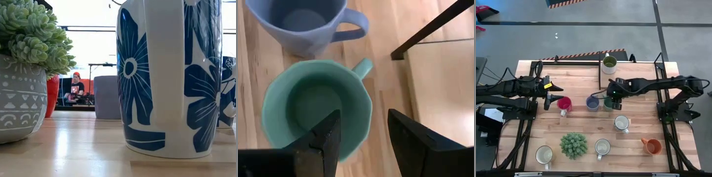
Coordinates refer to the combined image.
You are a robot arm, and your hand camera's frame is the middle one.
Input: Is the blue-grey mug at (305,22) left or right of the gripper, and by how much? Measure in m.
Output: 0.074 metres left
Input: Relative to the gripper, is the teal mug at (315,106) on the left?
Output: yes
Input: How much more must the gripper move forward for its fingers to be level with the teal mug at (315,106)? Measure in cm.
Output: 8.8 centimetres
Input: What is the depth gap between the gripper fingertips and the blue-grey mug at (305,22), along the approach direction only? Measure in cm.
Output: 14.9 centimetres
